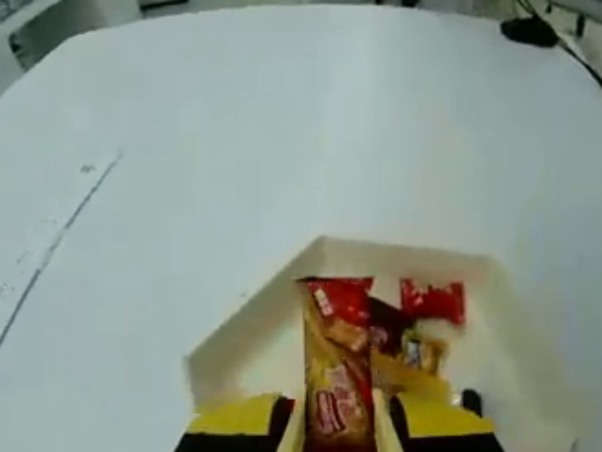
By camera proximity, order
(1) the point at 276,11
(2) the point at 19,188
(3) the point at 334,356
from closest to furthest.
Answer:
(3) the point at 334,356
(2) the point at 19,188
(1) the point at 276,11

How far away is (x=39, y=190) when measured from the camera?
39.5 centimetres

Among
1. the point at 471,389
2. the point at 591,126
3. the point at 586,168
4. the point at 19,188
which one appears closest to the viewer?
the point at 471,389

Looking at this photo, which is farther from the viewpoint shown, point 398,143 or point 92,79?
point 92,79

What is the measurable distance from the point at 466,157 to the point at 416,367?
0.686ft

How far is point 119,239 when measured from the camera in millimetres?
321

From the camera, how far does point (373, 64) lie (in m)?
0.454

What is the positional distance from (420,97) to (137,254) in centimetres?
32.8

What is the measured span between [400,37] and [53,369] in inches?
22.79

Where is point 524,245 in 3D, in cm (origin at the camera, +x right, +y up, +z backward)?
(16.9, -1.4, -25.9)

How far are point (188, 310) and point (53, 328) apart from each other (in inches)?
5.16

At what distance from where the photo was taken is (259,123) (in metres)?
0.399

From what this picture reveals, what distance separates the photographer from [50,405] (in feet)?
0.739

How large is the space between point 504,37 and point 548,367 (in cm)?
52.8

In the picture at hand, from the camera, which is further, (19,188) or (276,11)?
(276,11)

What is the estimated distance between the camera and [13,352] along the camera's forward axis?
0.258 m

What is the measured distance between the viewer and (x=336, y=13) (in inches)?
23.40

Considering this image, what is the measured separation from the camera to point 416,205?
0.299 metres

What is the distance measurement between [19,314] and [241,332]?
23.7 cm

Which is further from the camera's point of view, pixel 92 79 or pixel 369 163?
pixel 92 79

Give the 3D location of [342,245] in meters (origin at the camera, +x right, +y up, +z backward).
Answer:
(0.026, -0.012, -0.246)

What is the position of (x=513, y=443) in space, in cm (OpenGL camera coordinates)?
(11.8, -12.4, -16.9)

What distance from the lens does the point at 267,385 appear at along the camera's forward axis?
0.218 meters
